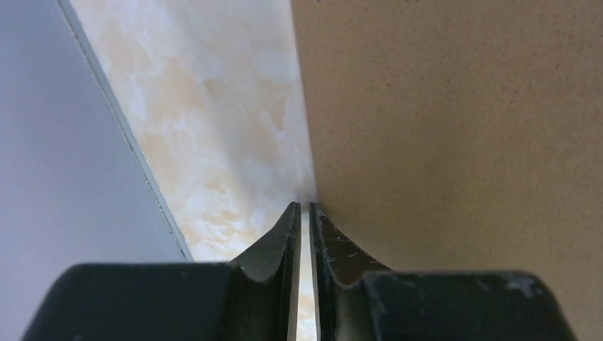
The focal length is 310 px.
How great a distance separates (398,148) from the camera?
0.12m

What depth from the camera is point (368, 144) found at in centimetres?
12.8

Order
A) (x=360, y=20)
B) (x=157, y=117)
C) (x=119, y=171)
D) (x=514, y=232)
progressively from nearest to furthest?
(x=360, y=20), (x=514, y=232), (x=157, y=117), (x=119, y=171)

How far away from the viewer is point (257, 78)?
12.8 cm

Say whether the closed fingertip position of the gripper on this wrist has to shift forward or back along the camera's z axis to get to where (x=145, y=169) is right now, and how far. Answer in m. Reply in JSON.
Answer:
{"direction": "forward", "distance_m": 0.022}

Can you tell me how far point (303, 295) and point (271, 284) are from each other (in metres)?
0.14

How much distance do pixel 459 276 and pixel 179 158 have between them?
0.15 metres

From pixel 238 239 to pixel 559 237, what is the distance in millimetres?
152

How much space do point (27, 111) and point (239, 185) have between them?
11.2cm

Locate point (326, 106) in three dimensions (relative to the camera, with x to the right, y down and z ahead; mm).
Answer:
(8, -26, 125)

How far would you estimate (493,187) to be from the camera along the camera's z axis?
12.3cm

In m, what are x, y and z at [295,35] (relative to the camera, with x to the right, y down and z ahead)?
(-0.004, -0.051, 0.116)

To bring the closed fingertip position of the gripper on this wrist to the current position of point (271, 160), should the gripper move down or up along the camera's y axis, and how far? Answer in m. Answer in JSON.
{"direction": "up", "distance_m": 0.024}

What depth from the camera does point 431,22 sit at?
0.10 meters

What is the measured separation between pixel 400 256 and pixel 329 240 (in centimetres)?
6.9

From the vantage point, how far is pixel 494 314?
3.0 centimetres

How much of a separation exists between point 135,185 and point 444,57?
0.577 ft

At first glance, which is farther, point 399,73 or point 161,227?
point 161,227

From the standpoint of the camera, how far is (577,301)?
0.14m

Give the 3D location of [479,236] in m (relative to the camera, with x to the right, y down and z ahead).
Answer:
(0.076, 0.029, 0.134)

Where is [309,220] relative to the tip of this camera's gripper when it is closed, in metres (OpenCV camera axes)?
(0.001, 0.005, -0.001)

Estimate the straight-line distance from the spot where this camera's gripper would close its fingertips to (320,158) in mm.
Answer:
28

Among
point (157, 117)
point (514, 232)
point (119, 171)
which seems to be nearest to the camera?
point (514, 232)

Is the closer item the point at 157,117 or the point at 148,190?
the point at 157,117

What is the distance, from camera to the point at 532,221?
0.409 feet

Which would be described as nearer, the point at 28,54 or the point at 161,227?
the point at 28,54

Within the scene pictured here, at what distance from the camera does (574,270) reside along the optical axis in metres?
0.13
